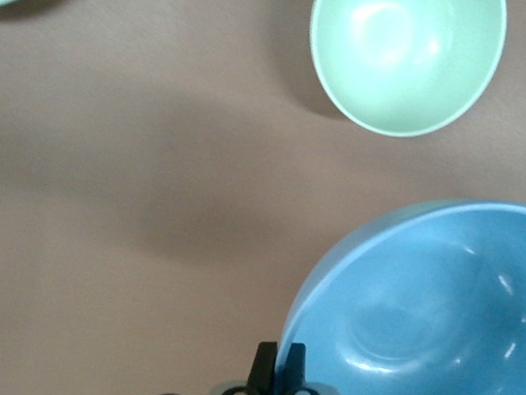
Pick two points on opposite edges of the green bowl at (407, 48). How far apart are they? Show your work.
Actual size ≈ 13.3 cm
Opposite edges: (312, 56), (500, 56)
Size in the image = 500 - 312 = 188 px
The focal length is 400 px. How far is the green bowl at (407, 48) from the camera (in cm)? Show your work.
Distance from the camera = focal length * actual size / size in the image = 400 * 13.3 / 188 = 28.3 cm
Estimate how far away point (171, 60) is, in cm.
30.6
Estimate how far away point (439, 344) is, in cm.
19.7
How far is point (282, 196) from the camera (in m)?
0.354
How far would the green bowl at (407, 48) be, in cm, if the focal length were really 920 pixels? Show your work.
Distance from the camera = focal length * actual size / size in the image = 920 * 13.3 / 188 = 65.1 cm
